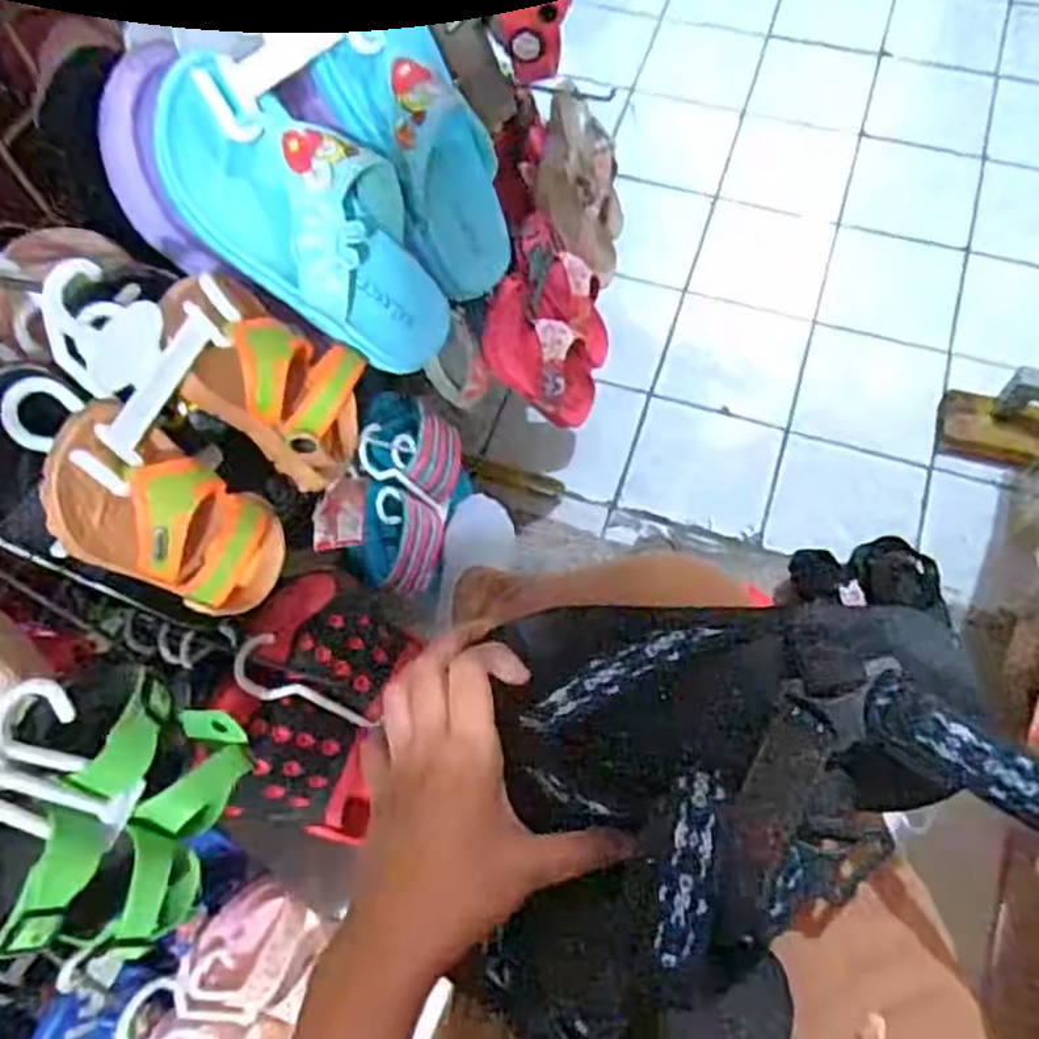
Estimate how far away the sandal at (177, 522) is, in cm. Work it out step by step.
Edges: (51, 450), (271, 593)
True size ≈ 13.3 cm
Size in the image = √((271 - 51)² + (593 - 450)²) = 262 px
Focal length ≈ 850 px
Depth = focal length × true size / size in the image = 850 × 13.3 / 262 = 43.1 cm
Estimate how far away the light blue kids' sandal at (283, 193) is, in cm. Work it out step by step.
Edges: (154, 109), (449, 319)
True size ≈ 18.9 cm
Size in the image = √((449 - 154)² + (319 - 109)²) = 362 px
Depth = focal length × true size / size in the image = 850 × 18.9 / 362 = 44.4 cm
